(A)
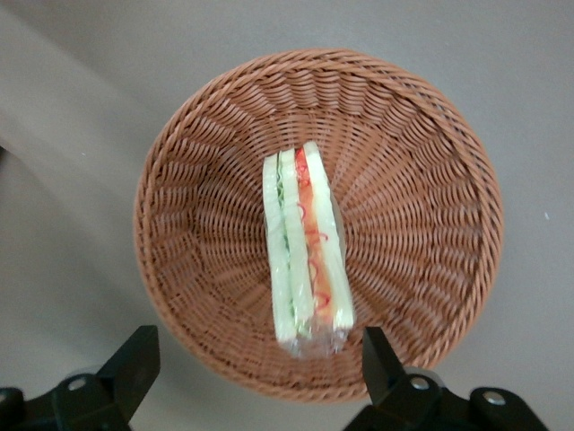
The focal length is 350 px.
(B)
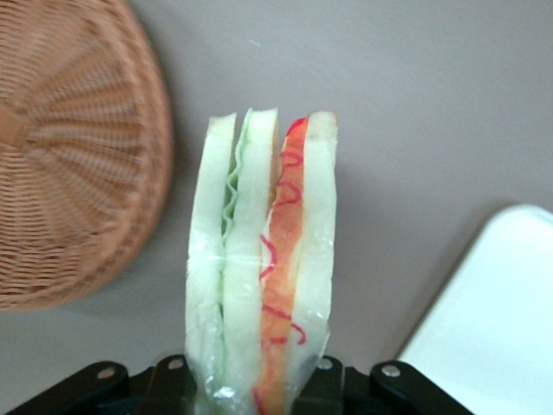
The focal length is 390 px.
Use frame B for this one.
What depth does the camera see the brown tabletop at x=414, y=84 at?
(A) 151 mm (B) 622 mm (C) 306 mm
C
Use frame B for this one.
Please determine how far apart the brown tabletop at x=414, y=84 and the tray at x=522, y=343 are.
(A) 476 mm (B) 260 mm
B
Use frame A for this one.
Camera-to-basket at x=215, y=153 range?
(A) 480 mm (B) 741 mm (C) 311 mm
C
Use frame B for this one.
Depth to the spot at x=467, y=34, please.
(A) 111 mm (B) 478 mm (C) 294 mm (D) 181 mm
C
